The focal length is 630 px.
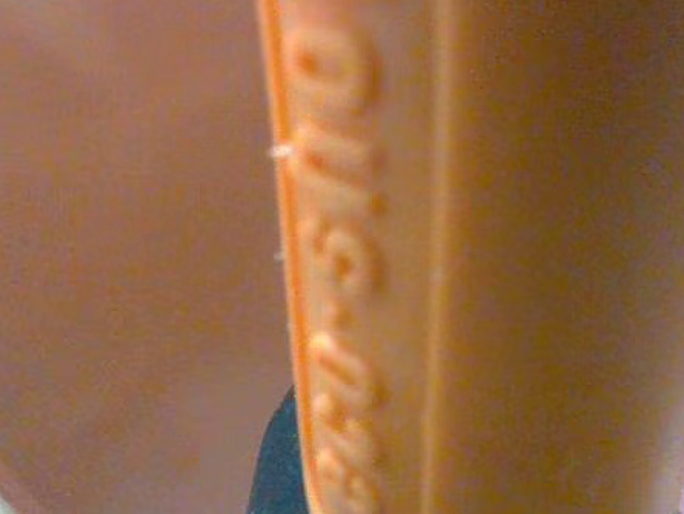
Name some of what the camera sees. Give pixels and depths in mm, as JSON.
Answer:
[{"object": "long orange plastic broom handle", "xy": [495, 246], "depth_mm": 48}]

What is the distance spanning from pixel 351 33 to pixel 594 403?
0.119 ft

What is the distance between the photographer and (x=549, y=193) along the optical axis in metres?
0.045

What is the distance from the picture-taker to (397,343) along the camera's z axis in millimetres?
56

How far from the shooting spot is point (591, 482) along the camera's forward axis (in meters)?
0.055

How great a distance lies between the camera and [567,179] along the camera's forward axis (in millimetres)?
44

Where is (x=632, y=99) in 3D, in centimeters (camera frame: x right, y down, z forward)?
(2.0, -1.1, 4.1)

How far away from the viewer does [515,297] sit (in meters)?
0.050

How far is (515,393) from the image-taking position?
0.053 metres

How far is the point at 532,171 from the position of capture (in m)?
0.045

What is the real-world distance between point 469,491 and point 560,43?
40 mm

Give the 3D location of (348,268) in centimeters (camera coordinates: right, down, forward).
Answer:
(0.1, 0.1, 5.6)

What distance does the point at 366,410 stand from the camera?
6.0cm
